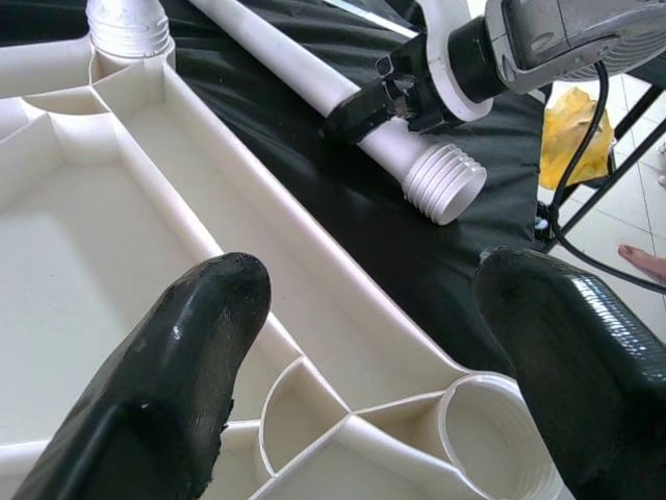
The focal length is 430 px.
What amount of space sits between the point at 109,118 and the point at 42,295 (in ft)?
0.37

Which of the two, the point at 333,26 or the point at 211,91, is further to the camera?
the point at 333,26

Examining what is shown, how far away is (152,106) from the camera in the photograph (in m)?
0.30

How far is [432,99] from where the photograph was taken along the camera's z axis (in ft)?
0.87

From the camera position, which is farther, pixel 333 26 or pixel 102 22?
pixel 333 26

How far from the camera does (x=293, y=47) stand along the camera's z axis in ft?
1.13

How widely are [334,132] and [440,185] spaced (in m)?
0.09

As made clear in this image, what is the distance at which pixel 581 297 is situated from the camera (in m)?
0.07

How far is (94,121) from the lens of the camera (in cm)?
25.3

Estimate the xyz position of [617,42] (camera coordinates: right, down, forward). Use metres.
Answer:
(0.142, -0.106, 0.214)

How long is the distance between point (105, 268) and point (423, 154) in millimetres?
213

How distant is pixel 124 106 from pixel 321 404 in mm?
236

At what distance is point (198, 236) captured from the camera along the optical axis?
0.23m

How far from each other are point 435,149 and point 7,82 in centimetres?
28.2

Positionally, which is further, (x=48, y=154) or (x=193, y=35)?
(x=193, y=35)

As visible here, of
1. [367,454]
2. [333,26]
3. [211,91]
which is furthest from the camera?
[333,26]

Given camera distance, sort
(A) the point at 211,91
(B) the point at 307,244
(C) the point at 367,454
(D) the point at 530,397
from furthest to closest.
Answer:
(A) the point at 211,91
(B) the point at 307,244
(C) the point at 367,454
(D) the point at 530,397

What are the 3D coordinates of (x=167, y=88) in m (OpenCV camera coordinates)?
(-0.121, -0.117, 0.301)

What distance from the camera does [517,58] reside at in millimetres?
232

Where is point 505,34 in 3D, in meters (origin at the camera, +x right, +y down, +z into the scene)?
(0.093, -0.120, 0.233)

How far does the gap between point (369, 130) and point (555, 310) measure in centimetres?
25.3

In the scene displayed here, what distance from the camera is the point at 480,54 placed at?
9.61 inches

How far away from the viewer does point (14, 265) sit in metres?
0.21
